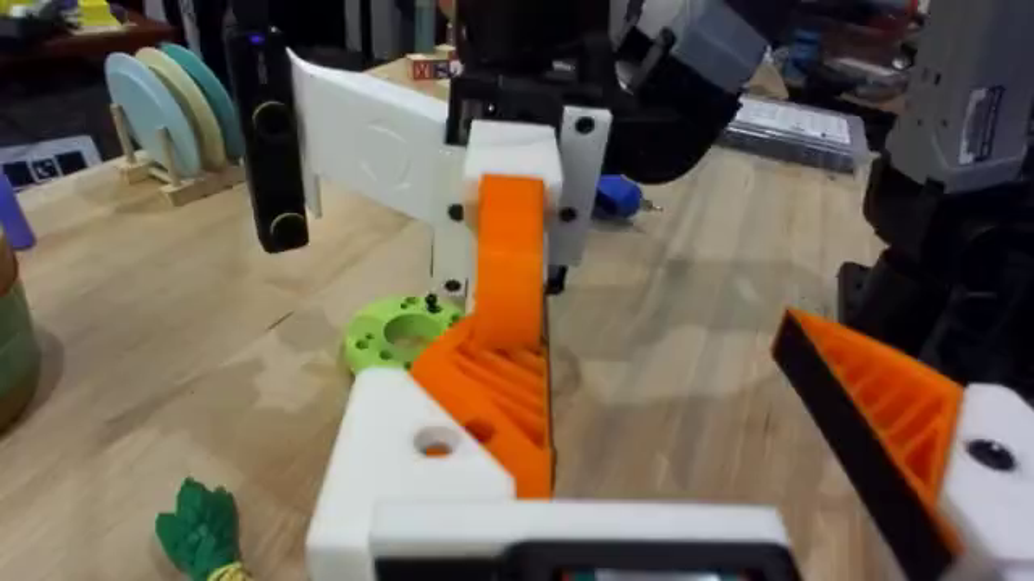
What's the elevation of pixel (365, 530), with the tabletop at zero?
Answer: Roughly 0.199 metres.
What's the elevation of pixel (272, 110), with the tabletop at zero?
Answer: Roughly 0.173 metres.
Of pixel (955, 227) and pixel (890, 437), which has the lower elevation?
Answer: Pixel (955, 227).
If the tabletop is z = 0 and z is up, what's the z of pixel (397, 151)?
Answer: Roughly 0.171 metres.
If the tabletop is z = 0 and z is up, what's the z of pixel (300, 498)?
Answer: Roughly 0.000 metres.
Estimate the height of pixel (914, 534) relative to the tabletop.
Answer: Roughly 0.192 metres.
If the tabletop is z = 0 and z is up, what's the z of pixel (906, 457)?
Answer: Roughly 0.198 metres.
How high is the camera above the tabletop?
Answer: Roughly 0.284 metres.
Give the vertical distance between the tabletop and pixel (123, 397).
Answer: Roughly 0.000 metres.
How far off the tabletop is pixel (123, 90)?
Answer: Roughly 0.092 metres.
